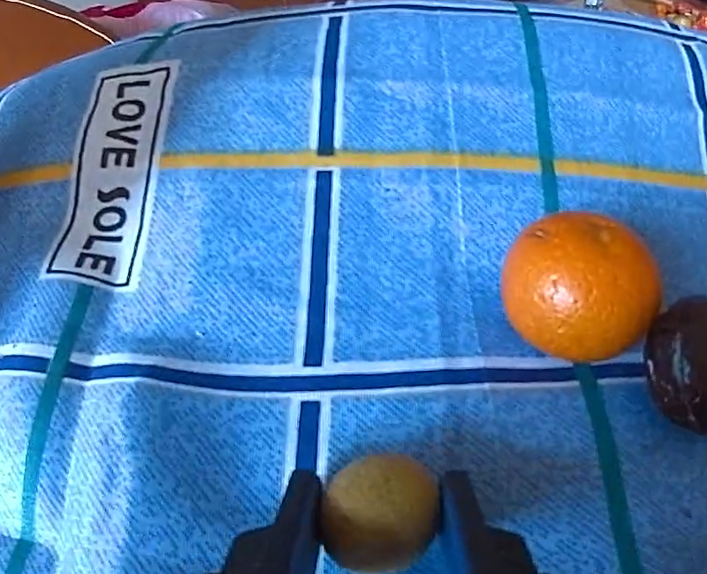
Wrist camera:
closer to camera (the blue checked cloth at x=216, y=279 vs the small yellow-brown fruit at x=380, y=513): the small yellow-brown fruit
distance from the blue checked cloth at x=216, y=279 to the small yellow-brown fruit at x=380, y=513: 10 cm
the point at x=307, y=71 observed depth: 19 cm
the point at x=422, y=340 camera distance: 16 cm
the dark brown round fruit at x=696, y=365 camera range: 12 cm
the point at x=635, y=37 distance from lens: 20 cm
